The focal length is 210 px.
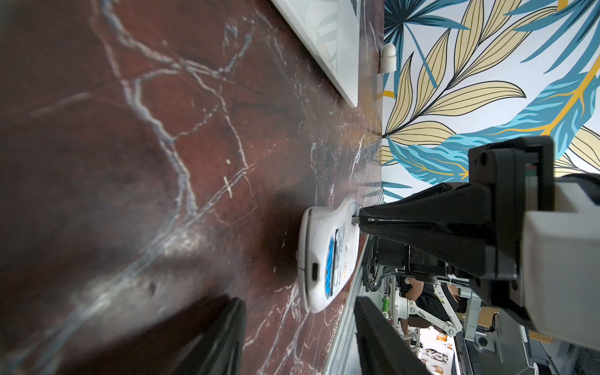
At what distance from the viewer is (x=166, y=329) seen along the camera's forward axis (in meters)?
0.069

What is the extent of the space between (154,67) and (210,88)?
20mm

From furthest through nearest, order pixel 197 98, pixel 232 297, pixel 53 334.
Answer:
pixel 232 297 > pixel 197 98 > pixel 53 334

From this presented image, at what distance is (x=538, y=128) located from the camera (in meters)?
0.538

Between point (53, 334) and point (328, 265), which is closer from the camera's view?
point (53, 334)

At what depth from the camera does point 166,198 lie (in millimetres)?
67

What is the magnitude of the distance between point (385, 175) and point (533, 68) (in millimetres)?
423

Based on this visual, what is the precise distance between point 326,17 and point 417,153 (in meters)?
0.628

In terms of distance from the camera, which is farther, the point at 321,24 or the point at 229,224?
the point at 321,24

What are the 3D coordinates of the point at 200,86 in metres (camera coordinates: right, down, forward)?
(-0.036, -0.034, 0.076)

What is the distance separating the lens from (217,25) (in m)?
0.082

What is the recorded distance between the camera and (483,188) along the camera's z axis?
12.3cm

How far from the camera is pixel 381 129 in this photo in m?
0.623

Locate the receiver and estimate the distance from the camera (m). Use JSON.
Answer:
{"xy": [320, 234], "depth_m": 0.113}

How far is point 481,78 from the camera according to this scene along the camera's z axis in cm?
56.0

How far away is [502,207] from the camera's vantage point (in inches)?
4.67

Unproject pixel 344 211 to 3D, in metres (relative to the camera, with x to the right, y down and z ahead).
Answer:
(0.031, 0.016, 0.142)
